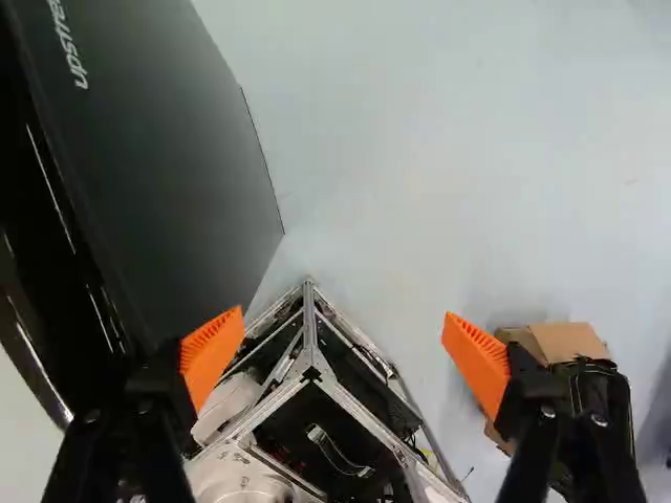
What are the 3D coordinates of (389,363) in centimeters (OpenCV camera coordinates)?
(18.7, 42.6, 105.0)

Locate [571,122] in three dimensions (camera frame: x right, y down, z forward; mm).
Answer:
(884, -542, 955)

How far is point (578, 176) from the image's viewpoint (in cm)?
102.0

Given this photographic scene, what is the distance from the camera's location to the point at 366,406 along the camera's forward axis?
0.62 m

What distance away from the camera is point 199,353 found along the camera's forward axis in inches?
5.08

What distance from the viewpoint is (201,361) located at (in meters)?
0.13

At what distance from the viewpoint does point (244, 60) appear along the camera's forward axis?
2.461 feet

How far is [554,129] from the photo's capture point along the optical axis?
952 millimetres

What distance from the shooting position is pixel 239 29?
0.73 meters

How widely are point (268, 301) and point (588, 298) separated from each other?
148.1cm

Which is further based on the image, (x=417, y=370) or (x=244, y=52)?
(x=417, y=370)

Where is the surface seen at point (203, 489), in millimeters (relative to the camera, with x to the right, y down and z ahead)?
(-225, 367, 394)

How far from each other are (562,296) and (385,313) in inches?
33.83

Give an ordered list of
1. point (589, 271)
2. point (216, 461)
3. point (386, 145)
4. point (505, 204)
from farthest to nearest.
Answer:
point (589, 271)
point (505, 204)
point (386, 145)
point (216, 461)

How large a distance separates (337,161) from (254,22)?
45.8cm

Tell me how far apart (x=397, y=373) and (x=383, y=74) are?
42.68 inches

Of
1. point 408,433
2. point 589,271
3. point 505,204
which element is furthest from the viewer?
point 589,271

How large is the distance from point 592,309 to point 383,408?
4.102 ft

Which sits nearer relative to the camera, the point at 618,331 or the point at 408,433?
the point at 408,433

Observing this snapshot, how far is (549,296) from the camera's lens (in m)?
1.15

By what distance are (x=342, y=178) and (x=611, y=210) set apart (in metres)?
1.22

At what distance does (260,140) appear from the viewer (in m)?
0.81

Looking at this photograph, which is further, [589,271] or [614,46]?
[589,271]
